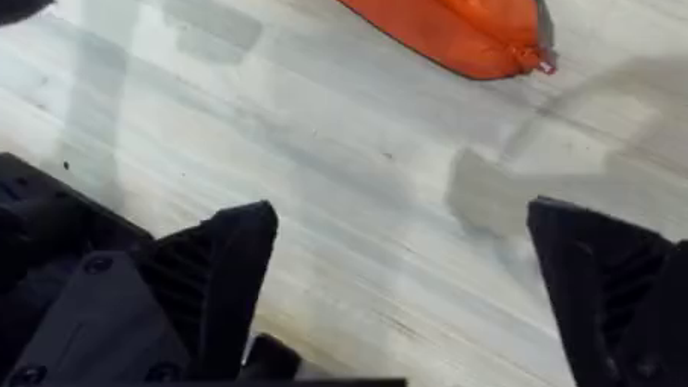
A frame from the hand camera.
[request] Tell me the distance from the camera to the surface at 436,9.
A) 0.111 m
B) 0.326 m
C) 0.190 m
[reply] B
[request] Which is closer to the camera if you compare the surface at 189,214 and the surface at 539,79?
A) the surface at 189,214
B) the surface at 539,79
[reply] B
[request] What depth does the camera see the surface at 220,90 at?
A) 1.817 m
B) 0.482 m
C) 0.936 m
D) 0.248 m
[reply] B
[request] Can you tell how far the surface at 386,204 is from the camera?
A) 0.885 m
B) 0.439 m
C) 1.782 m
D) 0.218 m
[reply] B
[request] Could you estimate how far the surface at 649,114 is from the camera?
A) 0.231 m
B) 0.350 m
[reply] B
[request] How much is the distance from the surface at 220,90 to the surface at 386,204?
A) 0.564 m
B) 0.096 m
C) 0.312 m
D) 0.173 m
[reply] D
